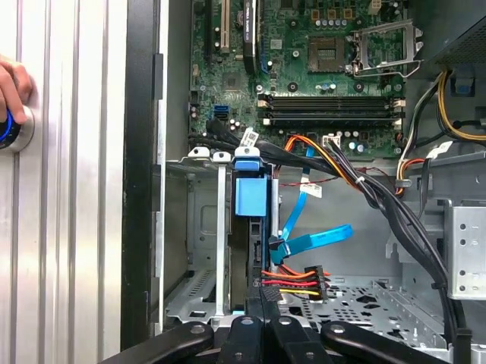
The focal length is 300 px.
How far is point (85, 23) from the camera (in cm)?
39.1
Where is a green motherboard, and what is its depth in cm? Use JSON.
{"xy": [302, 37], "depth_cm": 34.8}
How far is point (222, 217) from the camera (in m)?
0.214
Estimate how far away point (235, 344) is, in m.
0.098
